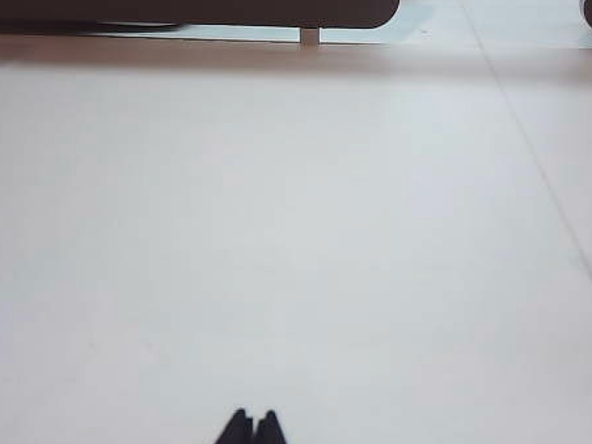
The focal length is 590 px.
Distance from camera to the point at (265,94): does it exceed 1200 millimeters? Nope
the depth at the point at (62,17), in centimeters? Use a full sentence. The distance from the camera to the point at (62,17) is 70.3 centimeters.
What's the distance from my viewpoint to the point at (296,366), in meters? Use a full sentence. Looking through the camera, the point at (296,366) is about 0.289 meters away.
